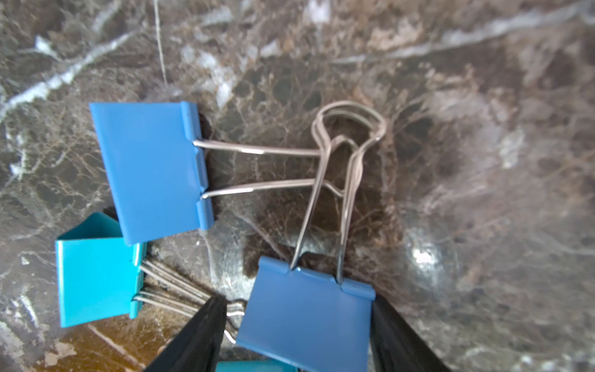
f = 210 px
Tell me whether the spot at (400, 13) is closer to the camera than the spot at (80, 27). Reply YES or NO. YES.
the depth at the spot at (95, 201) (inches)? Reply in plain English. The scene depth at the spot at (95, 201) is 4.4 inches.
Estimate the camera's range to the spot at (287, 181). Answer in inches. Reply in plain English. As far as I can tell, the spot at (287, 181) is 3.5 inches from the camera.
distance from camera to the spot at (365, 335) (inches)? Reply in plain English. From the viewpoint of this photo, the spot at (365, 335) is 3.3 inches away.
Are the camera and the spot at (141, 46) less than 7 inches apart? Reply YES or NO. YES.
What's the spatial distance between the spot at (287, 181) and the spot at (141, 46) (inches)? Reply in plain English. Going straight from the spot at (287, 181) to the spot at (141, 46) covers 3.1 inches.
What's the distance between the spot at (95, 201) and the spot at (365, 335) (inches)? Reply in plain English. A string stretched from the spot at (95, 201) to the spot at (365, 335) would measure 5.8 inches.
